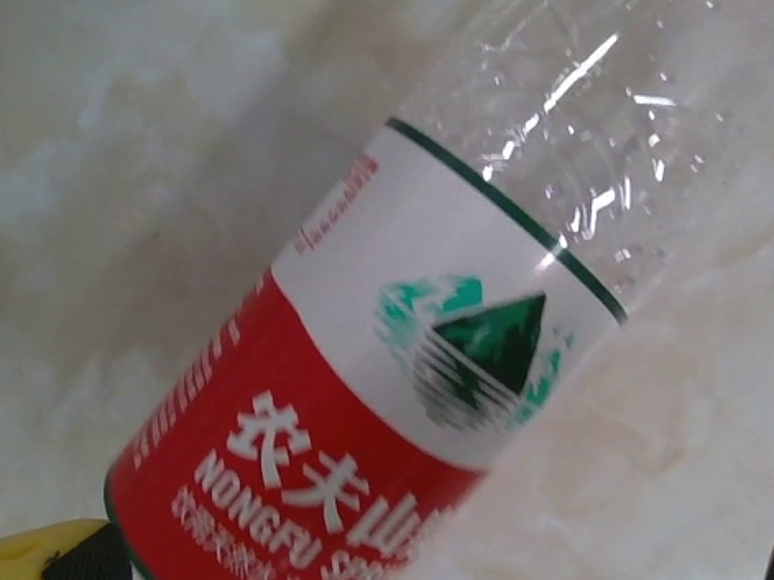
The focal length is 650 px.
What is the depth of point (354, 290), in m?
0.11
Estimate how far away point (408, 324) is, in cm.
10.6
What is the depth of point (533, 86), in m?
0.14
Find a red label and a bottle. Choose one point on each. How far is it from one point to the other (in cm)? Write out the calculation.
Red label: at (271, 505), depth ≈ 11.0 cm
Bottle: at (490, 239), depth ≈ 10.4 cm
Gap in the image plane ≈ 5.8 cm
Depth gap = 11.0 - 10.4 = 0.6 cm
Total distance = sqrt(gap in the image plane^2 + depth gap^2) = sqrt(5.8^2 + 0.6^2) = 5.8 cm
